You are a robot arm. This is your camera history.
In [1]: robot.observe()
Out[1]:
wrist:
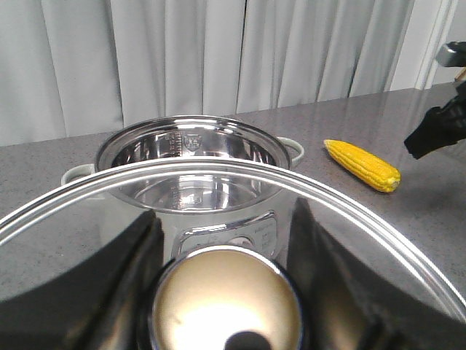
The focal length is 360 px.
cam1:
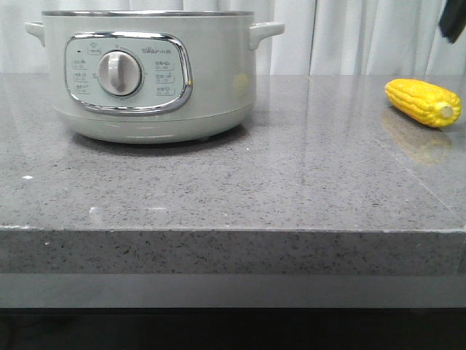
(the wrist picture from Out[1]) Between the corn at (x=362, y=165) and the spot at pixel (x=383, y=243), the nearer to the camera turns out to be the spot at pixel (x=383, y=243).
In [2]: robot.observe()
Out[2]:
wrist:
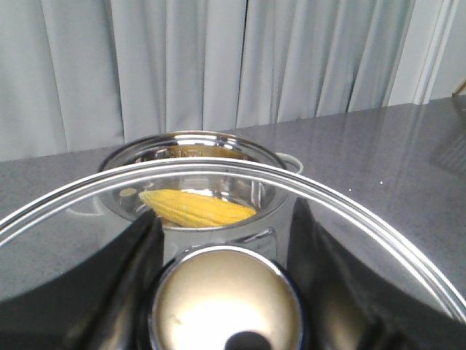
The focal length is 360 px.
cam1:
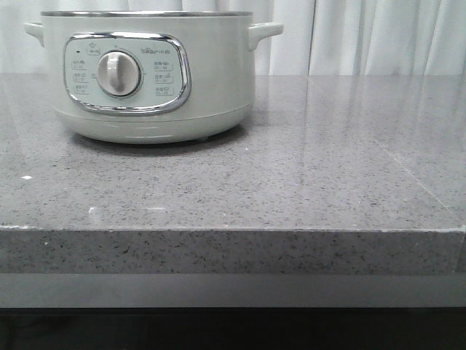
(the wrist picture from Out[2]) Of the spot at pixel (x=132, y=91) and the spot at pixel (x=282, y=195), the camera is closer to the spot at pixel (x=282, y=195).
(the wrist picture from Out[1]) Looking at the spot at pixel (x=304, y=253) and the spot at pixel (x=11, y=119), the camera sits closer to the spot at pixel (x=304, y=253).
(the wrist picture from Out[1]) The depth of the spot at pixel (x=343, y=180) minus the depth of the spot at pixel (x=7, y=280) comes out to 24.1 cm.
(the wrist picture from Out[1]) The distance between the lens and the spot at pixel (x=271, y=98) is 95.6 cm.
